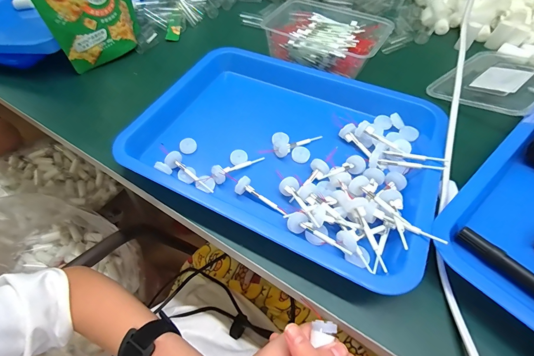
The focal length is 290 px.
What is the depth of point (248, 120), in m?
0.334
